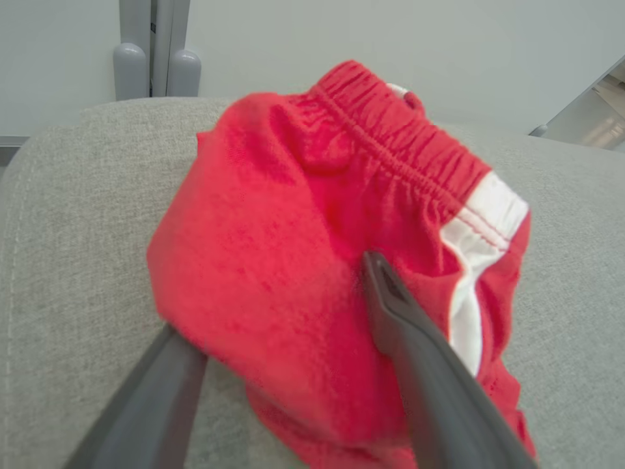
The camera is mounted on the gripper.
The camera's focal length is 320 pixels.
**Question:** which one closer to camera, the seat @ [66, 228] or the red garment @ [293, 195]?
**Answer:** Pretty sure it's the red garment.

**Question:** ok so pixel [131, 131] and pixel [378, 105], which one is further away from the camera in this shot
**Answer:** I think pixel [131, 131].

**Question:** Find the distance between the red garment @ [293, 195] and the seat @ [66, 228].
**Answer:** Looks like 11.1 cm.

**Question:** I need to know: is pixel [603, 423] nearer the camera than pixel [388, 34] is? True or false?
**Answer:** true

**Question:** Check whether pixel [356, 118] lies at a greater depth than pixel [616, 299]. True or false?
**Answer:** false

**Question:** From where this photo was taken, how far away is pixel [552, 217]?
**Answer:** It's 27.5 cm away.

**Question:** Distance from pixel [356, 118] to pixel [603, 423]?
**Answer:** roughly 20.0 cm

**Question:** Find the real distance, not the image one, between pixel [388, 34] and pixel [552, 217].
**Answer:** Straight line: 38.2 cm.

